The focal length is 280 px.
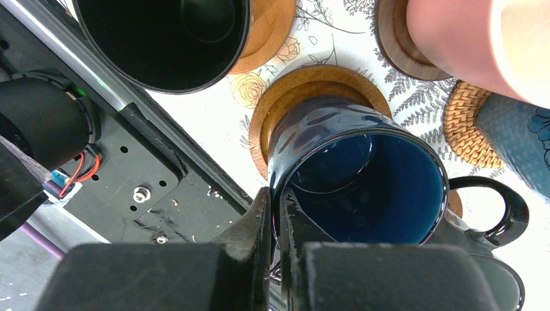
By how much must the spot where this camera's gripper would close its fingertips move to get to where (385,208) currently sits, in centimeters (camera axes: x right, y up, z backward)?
(6.4, -1.1, -1.3)

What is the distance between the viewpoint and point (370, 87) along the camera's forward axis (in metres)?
0.197

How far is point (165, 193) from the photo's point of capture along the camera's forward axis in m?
0.239

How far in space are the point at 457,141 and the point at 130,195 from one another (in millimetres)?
274

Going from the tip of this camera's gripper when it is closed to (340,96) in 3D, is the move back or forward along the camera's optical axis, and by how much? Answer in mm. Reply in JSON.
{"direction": "forward", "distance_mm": 42}

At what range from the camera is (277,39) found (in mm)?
188

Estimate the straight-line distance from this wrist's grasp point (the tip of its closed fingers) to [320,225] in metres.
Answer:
0.041

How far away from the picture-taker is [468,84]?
20.2 cm

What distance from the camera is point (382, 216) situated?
0.530 ft

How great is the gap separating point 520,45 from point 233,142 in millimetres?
189

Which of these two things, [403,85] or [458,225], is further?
[403,85]

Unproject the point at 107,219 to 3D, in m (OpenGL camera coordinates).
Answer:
(-0.158, -0.057, -0.258)

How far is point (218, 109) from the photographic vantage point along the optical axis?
8.51 inches

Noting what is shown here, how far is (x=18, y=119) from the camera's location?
0.510ft

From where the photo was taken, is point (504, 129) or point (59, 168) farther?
point (59, 168)

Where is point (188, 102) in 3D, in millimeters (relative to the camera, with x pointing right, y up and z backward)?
(-68, 43, -214)

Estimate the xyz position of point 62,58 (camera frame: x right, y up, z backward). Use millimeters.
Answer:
(-155, 72, -200)

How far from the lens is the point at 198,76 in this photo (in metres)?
0.130

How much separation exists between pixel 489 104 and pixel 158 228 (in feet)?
0.945

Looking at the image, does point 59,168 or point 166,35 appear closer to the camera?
point 166,35

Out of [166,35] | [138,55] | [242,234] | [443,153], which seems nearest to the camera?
[242,234]

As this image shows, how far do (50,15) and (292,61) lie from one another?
16.9 centimetres

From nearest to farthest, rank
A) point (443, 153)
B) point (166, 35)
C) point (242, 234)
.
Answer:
1. point (242, 234)
2. point (166, 35)
3. point (443, 153)

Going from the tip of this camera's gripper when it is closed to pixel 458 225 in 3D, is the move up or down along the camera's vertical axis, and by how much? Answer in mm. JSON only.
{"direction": "down", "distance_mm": 24}

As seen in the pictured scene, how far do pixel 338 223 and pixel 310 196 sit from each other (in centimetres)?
3.2

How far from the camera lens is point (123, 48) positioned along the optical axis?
0.120 m

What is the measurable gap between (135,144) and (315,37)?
0.159m
